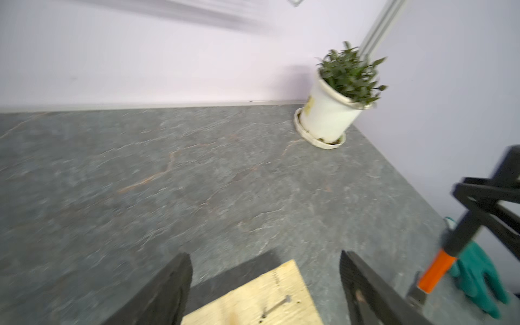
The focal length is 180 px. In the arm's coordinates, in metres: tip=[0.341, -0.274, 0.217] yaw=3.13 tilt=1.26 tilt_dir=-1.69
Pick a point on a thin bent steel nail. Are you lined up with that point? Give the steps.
Thin bent steel nail: pixel (277, 305)
Where the gripper would land if it went straight down: (219, 310)
Offset right in the picture ≈ 0.069 m
Offset up in the picture ≈ 0.007 m
Picture right, in the arm's axes = (cos(yaw), sin(yaw)) = (cos(3.13), sin(3.13)) = (-1.000, 0.012)
Picture up, in the arm's axes = (-sin(yaw), cos(yaw)) = (-0.012, -1.000)
Move = offset right × picture right + offset up × picture up = 0.069 × (-1.000, 0.012) + 0.007 × (-0.012, -1.000) = (-0.069, -0.006) m
New position = tip + move = (0.341, -0.274) + (-0.069, -0.006) = (0.272, -0.280) m
Length of the move = √((-0.069)² + (-0.006)²) = 0.069 m
Lined up (within 0.02 m)? 0.069 ≥ 0.02, so no
